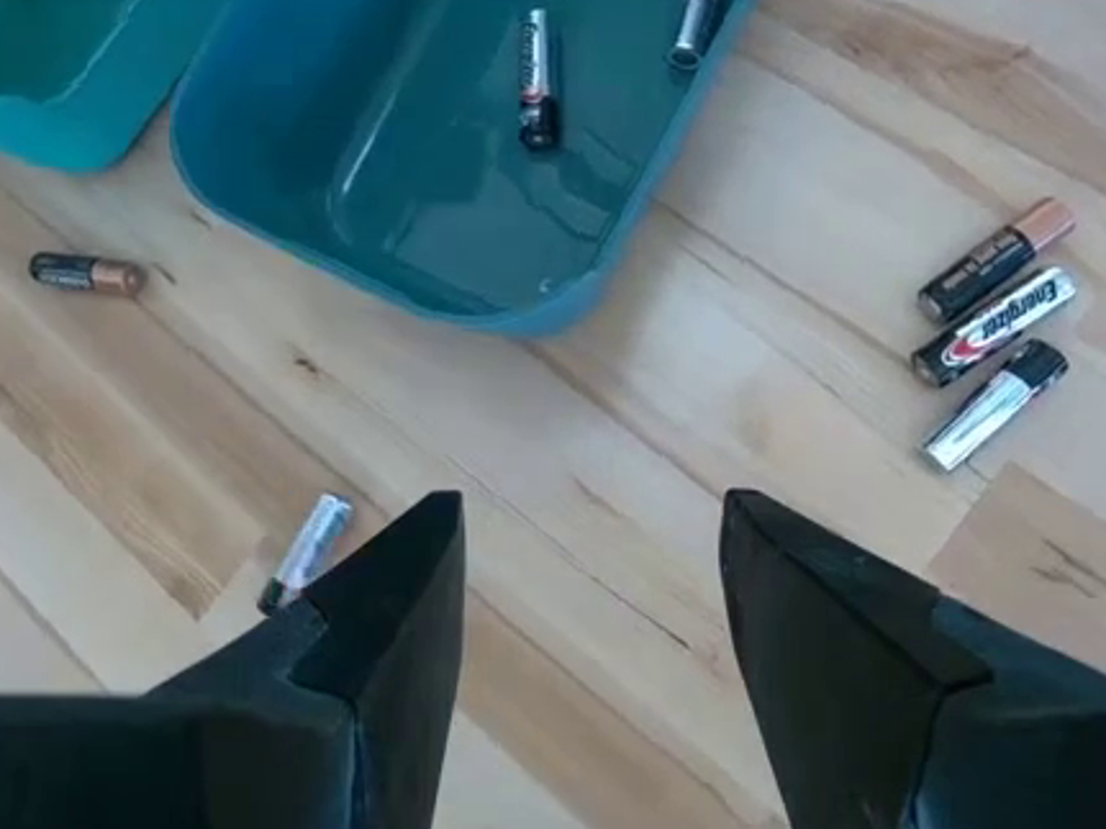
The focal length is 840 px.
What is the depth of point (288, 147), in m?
0.308
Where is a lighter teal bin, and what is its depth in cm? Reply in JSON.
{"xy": [11, 34], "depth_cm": 38.9}
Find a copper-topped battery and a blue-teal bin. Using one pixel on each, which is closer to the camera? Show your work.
Copper-topped battery: at (1014, 245), depth ≈ 25.8 cm
Blue-teal bin: at (347, 114), depth ≈ 32.5 cm
Comparison: 25.8 < 32.5
Answer: copper-topped battery
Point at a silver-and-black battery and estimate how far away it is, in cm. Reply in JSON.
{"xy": [540, 109], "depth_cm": 30.1}
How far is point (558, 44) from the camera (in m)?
0.318
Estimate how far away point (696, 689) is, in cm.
26.9
